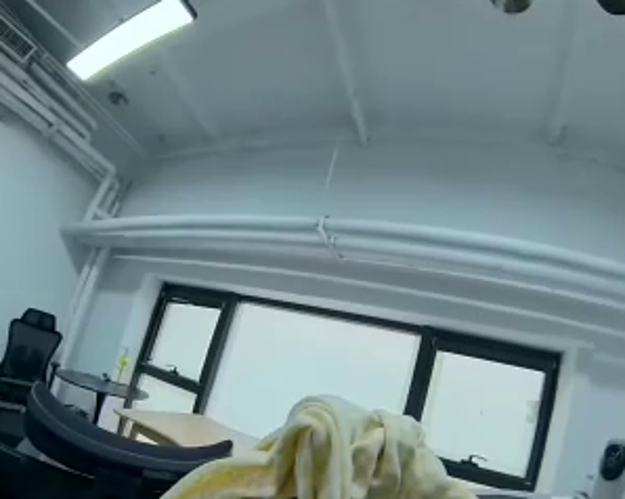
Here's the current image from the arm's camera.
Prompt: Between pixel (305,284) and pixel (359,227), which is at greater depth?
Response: Pixel (305,284).

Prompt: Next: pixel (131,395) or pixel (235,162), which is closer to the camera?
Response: Pixel (131,395).

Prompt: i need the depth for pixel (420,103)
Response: About 267 cm.

